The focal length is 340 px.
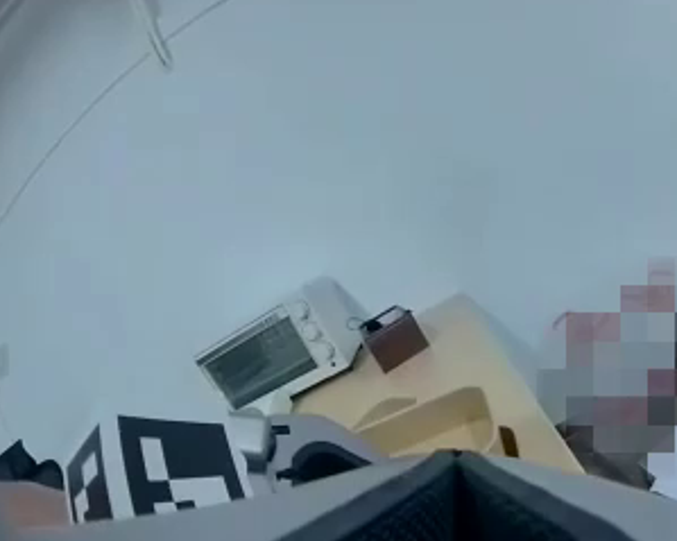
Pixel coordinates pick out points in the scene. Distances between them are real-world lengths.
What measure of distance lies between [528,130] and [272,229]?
3.006 feet

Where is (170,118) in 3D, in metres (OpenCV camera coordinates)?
(-0.652, -0.556, 1.269)

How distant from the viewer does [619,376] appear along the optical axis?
768 mm

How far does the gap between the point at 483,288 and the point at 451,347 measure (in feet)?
1.424

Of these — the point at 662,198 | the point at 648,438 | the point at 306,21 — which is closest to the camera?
the point at 648,438

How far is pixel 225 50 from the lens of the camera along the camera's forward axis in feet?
3.936

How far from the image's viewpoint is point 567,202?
0.944 meters

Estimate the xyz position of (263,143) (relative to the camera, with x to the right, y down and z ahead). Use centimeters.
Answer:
(-26.5, -42.5, 118.1)

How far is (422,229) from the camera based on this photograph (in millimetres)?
1073

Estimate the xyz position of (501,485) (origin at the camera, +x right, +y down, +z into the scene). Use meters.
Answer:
(0.038, 0.056, 0.072)

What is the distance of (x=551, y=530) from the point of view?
5.2cm

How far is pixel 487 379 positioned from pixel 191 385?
1.215 m

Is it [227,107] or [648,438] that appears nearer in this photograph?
[648,438]

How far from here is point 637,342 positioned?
75.0 centimetres

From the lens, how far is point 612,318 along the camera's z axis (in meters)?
0.822

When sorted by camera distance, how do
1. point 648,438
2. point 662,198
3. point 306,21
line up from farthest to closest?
point 306,21 > point 662,198 > point 648,438

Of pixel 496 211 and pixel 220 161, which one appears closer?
pixel 496 211

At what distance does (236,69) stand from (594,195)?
4.388ft

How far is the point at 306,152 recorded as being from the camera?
45.16 inches

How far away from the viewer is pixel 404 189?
1.079m

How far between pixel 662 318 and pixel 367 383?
35.03 inches

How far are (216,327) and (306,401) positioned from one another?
1.738 feet
